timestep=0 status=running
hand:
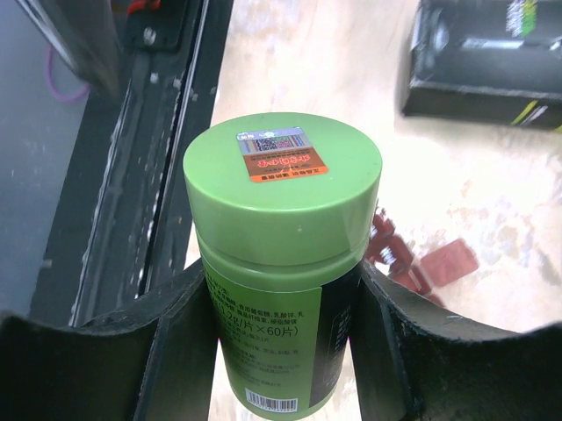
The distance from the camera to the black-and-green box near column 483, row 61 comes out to 290 millimetres.
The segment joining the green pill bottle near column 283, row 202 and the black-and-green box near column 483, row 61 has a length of 304 millimetres.
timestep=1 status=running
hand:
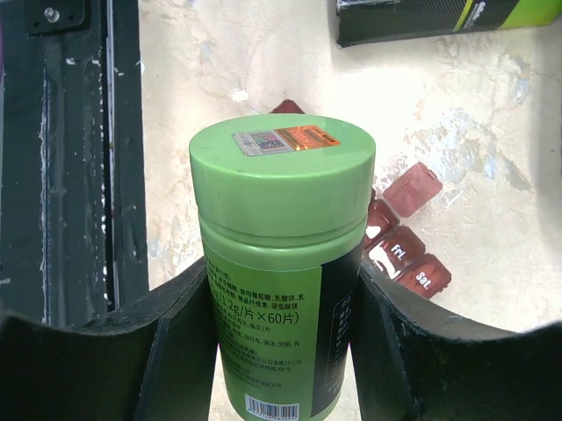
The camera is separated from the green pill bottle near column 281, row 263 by 84 millimetres.
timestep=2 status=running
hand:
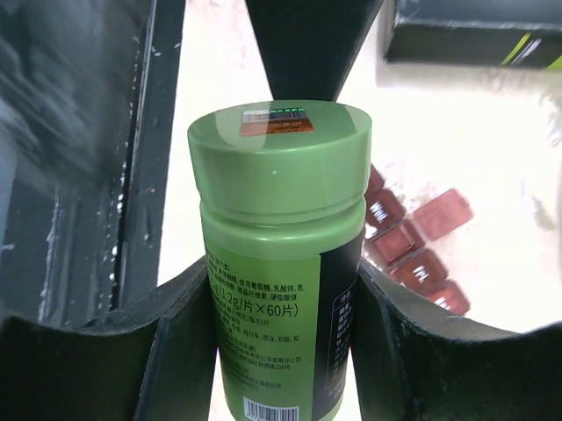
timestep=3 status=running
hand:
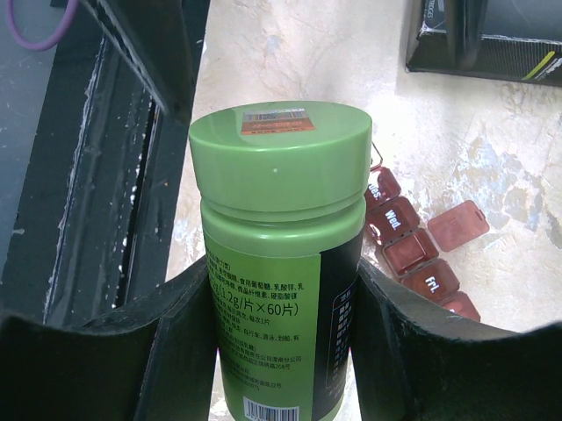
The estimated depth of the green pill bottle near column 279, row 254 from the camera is 85 millimetres.
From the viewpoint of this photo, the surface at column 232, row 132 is 86 millimetres away.
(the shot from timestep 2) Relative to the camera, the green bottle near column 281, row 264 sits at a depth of 86 millimetres.
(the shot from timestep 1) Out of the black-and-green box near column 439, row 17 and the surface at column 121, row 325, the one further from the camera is the black-and-green box near column 439, row 17.
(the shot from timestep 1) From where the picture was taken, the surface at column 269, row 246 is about 82 millimetres away.
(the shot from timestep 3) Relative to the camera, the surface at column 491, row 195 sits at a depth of 293 millimetres.
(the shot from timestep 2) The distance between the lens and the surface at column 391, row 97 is 312 millimetres.
